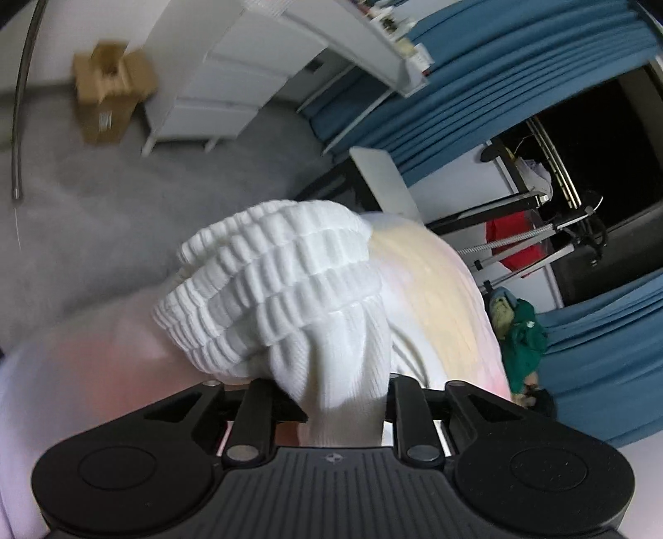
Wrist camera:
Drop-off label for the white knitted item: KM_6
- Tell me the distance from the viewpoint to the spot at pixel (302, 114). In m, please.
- About 2.00 meters from the camera.
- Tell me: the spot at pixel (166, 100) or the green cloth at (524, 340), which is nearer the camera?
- The nearer one is the spot at pixel (166, 100).
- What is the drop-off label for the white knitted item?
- The drop-off label for the white knitted item is KM_6.
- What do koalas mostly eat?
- Koalas mostly eat eucalyptus leaves.
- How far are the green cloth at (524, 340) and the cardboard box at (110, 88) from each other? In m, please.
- Looks like 2.15 meters.
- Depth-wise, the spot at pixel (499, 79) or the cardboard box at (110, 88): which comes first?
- Pretty sure it's the cardboard box at (110, 88).
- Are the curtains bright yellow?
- No, they are blue.
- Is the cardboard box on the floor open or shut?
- It is open.
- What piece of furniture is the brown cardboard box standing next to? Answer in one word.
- Drawers
